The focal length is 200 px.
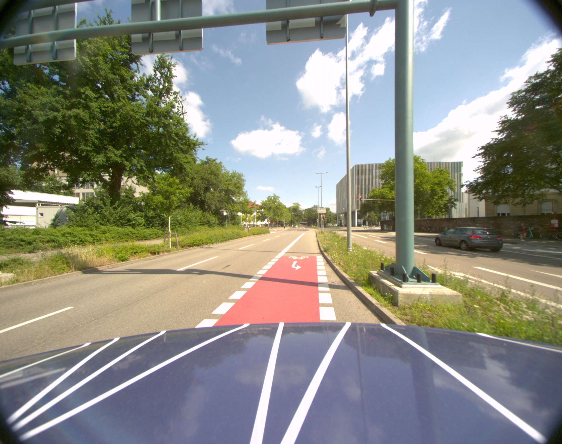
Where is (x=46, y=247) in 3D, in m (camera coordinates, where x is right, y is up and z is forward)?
(-12.82, -1.24, 10.74)

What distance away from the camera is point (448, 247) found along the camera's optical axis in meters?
15.0

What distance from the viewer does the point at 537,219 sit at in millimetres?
18743

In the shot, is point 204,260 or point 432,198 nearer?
point 204,260

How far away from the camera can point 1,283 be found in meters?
5.29

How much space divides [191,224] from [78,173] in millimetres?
10698

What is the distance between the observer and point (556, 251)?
13.0 meters

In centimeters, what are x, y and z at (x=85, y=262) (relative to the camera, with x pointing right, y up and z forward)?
(-742, -143, 744)

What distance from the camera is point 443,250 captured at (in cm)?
1280

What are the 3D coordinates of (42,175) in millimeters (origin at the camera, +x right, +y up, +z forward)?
(-21415, 4306, 17611)

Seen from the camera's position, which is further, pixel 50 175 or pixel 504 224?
pixel 504 224

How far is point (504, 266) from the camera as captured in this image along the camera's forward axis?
828 cm

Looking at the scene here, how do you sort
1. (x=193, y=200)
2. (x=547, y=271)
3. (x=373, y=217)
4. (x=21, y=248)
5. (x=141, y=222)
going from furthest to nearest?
(x=373, y=217), (x=193, y=200), (x=141, y=222), (x=21, y=248), (x=547, y=271)

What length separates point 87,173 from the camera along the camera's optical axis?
13863 millimetres

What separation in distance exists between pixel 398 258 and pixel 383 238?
21144 millimetres

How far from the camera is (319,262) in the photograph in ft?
27.4

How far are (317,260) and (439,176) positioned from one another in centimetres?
4239

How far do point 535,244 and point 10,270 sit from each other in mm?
29431

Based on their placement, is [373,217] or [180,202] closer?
[180,202]

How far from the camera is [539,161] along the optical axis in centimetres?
1523

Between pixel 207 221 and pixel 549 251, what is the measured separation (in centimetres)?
3201

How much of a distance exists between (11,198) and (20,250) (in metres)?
13.2

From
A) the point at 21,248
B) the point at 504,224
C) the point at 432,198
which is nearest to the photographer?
the point at 21,248
